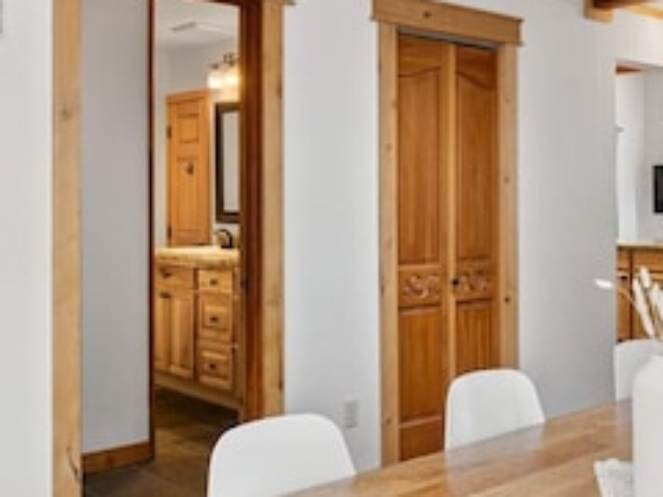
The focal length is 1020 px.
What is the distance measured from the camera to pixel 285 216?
13.4ft

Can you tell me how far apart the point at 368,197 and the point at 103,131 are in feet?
5.28

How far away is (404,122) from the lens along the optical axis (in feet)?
15.4

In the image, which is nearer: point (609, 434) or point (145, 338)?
point (609, 434)

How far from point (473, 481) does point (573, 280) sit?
3.59 meters

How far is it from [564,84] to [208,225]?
327 cm

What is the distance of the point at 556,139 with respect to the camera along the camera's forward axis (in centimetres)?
521

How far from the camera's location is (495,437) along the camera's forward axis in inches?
88.2

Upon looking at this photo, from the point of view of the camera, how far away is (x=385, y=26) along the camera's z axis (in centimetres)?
447

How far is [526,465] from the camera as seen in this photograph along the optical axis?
1977 mm

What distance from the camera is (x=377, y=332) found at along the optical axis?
4.39m

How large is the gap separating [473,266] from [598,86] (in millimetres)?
1309

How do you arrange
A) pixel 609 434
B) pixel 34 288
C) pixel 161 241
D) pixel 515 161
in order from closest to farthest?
1. pixel 609 434
2. pixel 34 288
3. pixel 515 161
4. pixel 161 241

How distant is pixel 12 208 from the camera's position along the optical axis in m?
3.39

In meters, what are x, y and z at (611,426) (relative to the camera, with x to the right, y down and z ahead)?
(0.66, 0.42, 2.32)

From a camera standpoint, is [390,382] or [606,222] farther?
[606,222]

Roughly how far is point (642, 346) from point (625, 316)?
16.4 ft

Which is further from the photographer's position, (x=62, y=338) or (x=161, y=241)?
(x=161, y=241)

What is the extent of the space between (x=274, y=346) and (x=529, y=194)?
1.73m

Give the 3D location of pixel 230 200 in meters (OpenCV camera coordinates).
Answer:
(-0.70, -0.33, 7.55)

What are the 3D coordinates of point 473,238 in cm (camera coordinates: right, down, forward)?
(70, -4, 492)

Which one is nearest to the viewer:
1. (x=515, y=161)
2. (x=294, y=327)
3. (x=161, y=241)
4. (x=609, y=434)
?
(x=609, y=434)

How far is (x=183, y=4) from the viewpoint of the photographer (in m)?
6.52
